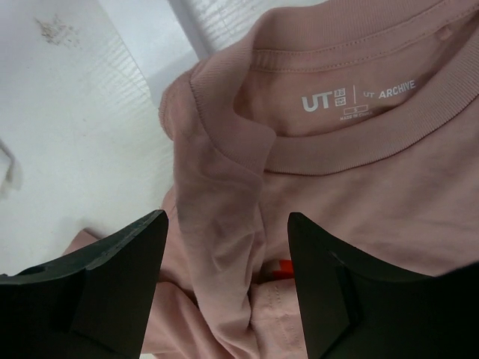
How far apart are the fingertips and the ribbed neckband at pixel (352, 142)? Report lengths in m.
approx. 0.075 m
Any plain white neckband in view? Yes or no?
no
